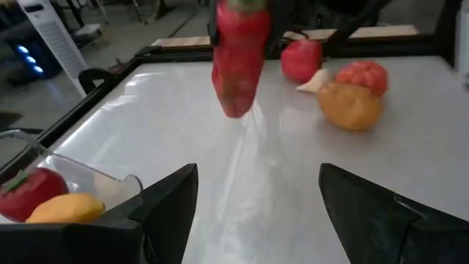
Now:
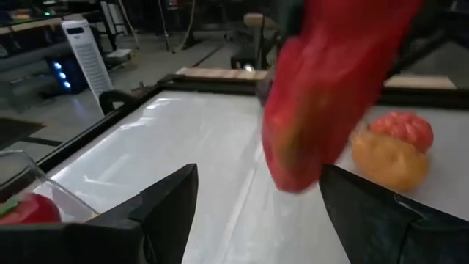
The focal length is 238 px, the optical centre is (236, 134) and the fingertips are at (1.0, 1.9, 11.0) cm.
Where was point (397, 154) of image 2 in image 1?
[355, 99]
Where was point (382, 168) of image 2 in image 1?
[343, 113]
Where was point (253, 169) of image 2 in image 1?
[241, 137]
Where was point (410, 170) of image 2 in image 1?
[366, 112]
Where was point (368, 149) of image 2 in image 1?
[331, 97]
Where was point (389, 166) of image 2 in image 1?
[348, 111]
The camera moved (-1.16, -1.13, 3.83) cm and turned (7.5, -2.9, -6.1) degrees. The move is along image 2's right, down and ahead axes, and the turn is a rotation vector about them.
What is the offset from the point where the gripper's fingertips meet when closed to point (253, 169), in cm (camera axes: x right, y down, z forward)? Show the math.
Same point in image 1: (241, 137)
Lens distortion: small
With the camera's turn undone = (241, 137) rotated by (-7.5, 2.9, 6.1) degrees = (251, 170)
Disparity in x = 251 - 253 = -2 px, too small to triangulate
Estimated depth: about 37.1 cm
Right of the camera: about 2.6 cm
Down from the camera: about 5.6 cm
Offset = (right, down, depth) - fingertips = (2.6, 5.6, 37.1) - (1.0, 1.9, 11.0) = (1.6, 3.7, 26.1) cm
Is that point where the fingertips would close? no
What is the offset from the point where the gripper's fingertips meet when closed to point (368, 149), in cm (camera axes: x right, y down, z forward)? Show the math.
Same point in image 1: (331, 97)
Lens distortion: small
With the camera's turn undone = (331, 97) rotated by (-7.5, 2.9, 6.1) degrees = (346, 139)
Disparity in x = 346 - 368 = -22 px
Pixels from centre = 346 - 236 = 110 px
Depth = (focal length * move right - pixels from centre * move ahead) / disparity = (238 * (-1.16) - 110 * 3.83) / (-22) = (-276.08 - 421.3) / (-22) = -697.38 / (-22) = 31.7 cm
Right of the camera = (x - centre x) * depth / focal length = (368 - 236) * 31.7 / 238 = 17.6 cm
Down from the camera = (y - centre y) * depth / focal length = (149 - 134) * 31.7 / 238 = 2.0 cm
Offset = (right, down, depth) - fingertips = (17.6, 2.0, 31.7) - (1.0, 1.9, 11.0) = (16.6, 0.1, 20.7) cm
Is that point where the fingertips would close? no
